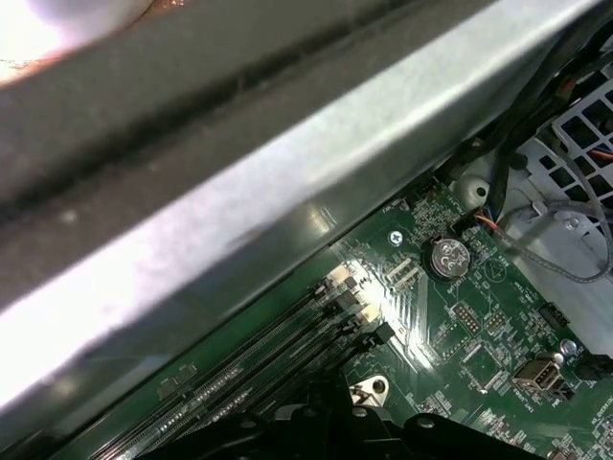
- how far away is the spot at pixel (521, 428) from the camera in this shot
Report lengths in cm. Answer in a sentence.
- From the lens, the spot at pixel (521, 428) is about 17.2 cm away.
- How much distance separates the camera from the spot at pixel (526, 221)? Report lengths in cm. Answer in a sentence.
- In this image, the depth of the spot at pixel (526, 221) is roughly 22.1 cm.
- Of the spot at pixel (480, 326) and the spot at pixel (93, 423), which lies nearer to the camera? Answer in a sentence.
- Of the two, the spot at pixel (480, 326) and the spot at pixel (93, 423), the one nearest the camera is the spot at pixel (93, 423).
